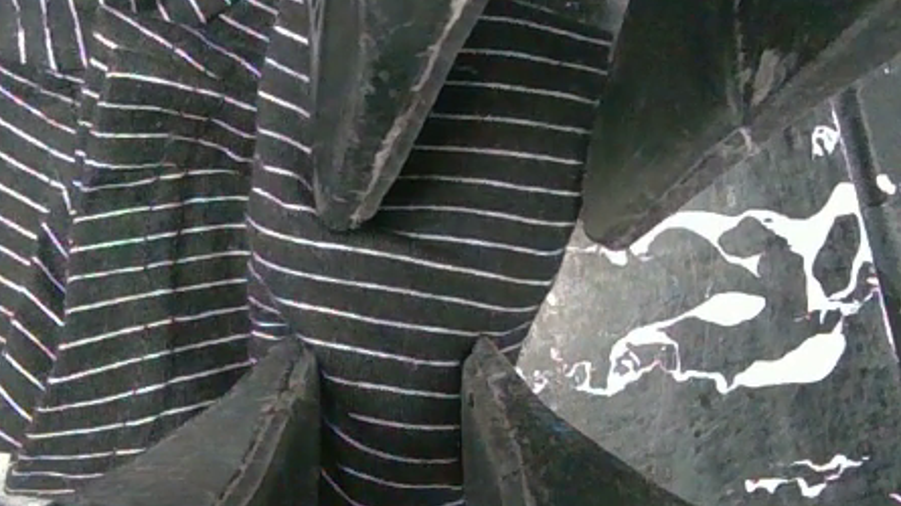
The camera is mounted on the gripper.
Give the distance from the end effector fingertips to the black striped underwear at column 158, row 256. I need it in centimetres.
4.3 centimetres
